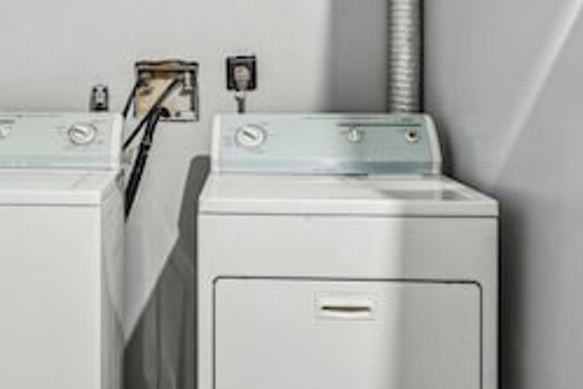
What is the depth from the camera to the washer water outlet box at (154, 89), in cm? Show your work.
Edge pixels: (131, 93), (199, 93)
Actual span across the line of sight ≈ 22.8 cm
Apparent span = 199 - 131 = 68 px
Focal length ≈ 810 px
Depth = focal length · actual span / apparent span = 810 · 22.8 / 68 = 271.6 cm
